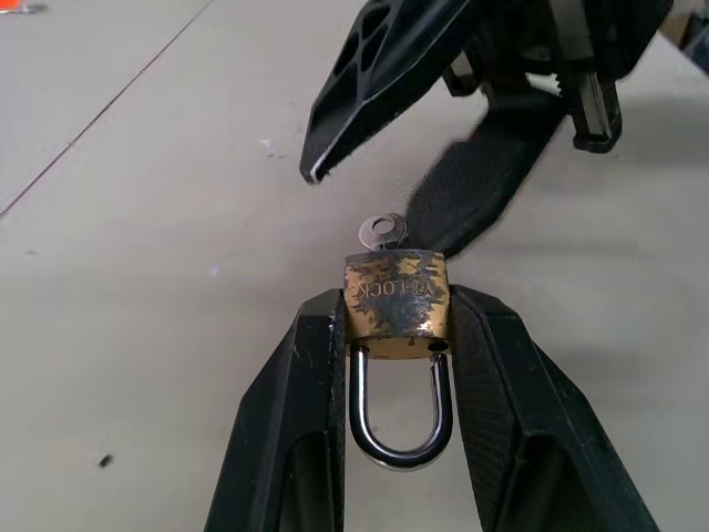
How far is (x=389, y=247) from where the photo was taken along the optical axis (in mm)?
102

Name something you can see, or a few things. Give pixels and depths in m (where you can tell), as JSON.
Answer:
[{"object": "silvery shackle", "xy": [399, 427]}, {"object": "brass padlock", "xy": [397, 302], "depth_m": 0.091}, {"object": "small key", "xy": [382, 234], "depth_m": 0.105}]

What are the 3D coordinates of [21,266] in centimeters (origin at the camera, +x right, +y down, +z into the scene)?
(-12.4, 0.0, 16.0)

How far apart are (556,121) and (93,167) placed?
0.197 metres

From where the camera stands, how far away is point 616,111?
0.121 metres

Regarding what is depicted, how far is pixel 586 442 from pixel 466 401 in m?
0.026

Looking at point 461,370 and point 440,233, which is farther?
point 440,233

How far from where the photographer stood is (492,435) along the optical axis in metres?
0.067

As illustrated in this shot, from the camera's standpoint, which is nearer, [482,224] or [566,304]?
[482,224]

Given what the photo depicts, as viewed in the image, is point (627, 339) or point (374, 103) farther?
point (627, 339)

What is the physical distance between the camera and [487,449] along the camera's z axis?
69 mm

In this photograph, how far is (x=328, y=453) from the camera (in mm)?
61

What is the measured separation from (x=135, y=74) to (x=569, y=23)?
25.5 cm

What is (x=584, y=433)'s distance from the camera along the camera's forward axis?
59mm

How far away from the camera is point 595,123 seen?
0.123 meters

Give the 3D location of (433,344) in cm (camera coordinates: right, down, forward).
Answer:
(1.7, 1.6, 9.3)

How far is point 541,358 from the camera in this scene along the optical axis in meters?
0.068

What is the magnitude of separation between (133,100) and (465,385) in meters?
0.248
